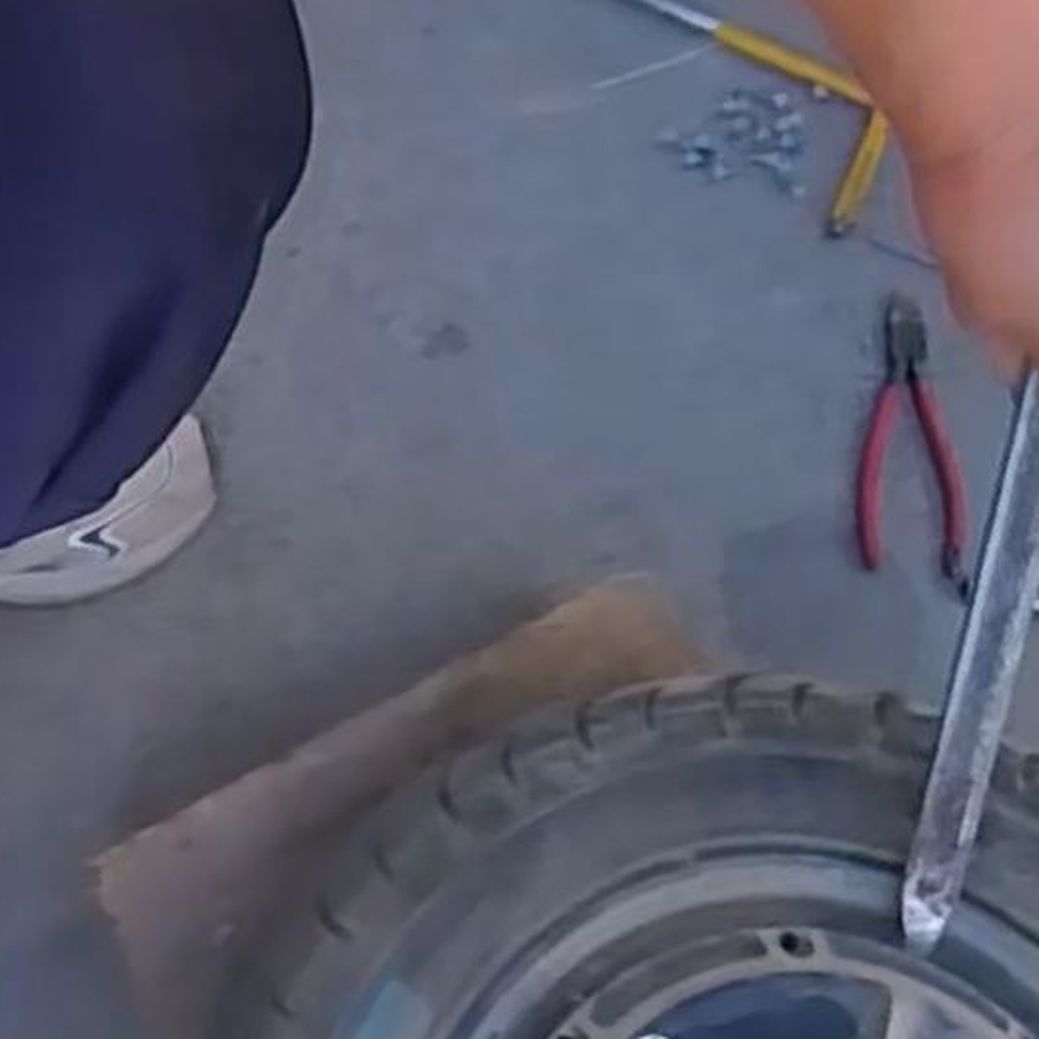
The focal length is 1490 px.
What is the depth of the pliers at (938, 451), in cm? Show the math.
Opposite edges: (897, 295), (957, 593)
Physical size across the line of sight ≈ 15.3 cm
Apparent size = √((957 − 897)² + (593 − 295)²) = 304 px
Depth = focal length × physical size ÷ apparent size = 1490 × 15.3 ÷ 304 = 75.0 cm
